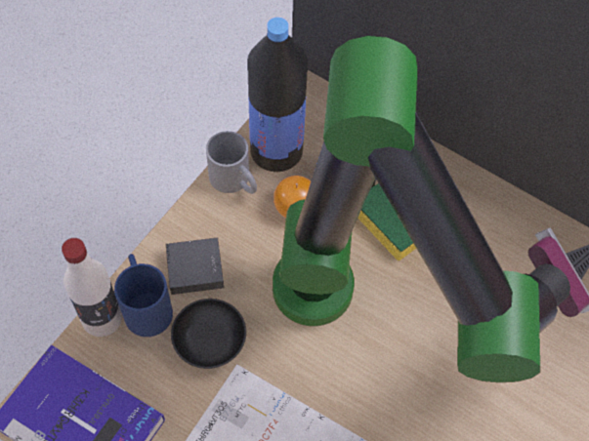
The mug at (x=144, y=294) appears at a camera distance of 4.6 feet.
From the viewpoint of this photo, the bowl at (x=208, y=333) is 4.6 feet away.
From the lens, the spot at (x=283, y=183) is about 4.8 feet away.
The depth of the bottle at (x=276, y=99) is 4.4 feet.
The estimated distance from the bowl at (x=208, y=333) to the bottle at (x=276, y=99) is 1.2 feet.
